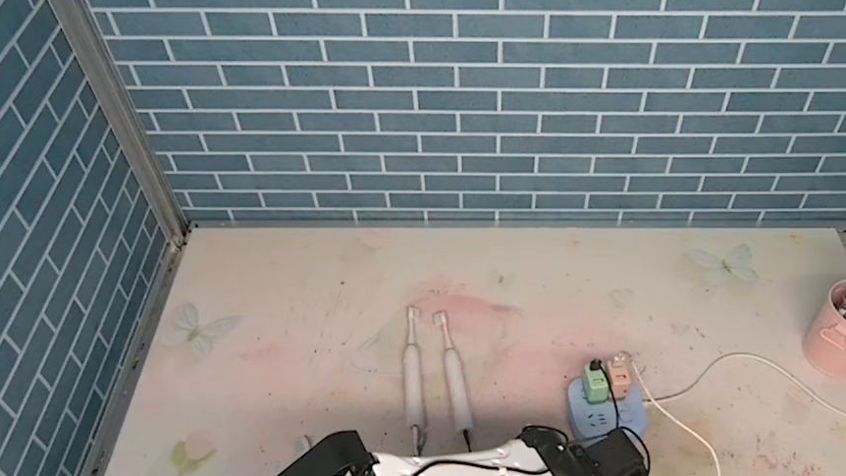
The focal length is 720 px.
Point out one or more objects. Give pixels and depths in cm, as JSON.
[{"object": "green plug adapter", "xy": [596, 390], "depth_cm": 94.9}, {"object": "pink plug adapter", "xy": [620, 365], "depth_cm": 96.1}, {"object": "white power strip cord", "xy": [818, 389], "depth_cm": 103.6}]
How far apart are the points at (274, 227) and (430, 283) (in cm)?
32.3
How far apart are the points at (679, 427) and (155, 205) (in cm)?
91.3
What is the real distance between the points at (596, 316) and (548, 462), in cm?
50.6
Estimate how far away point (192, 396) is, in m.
1.027
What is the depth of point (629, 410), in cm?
97.5
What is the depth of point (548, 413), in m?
0.996
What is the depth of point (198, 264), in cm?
119.2
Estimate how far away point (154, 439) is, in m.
0.981
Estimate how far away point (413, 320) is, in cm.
109.7
